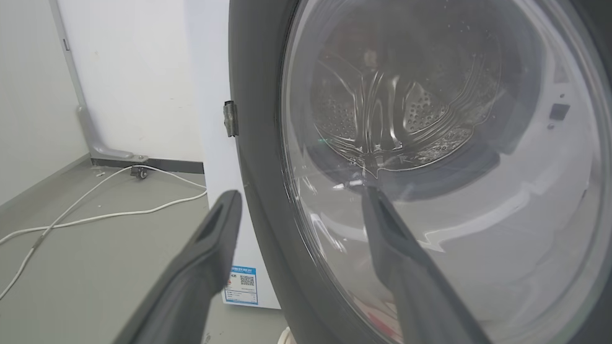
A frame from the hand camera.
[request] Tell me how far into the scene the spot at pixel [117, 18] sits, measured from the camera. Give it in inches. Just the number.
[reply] 37.1
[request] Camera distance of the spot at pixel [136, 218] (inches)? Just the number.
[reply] 37.1
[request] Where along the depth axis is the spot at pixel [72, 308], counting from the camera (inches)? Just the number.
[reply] 25.9
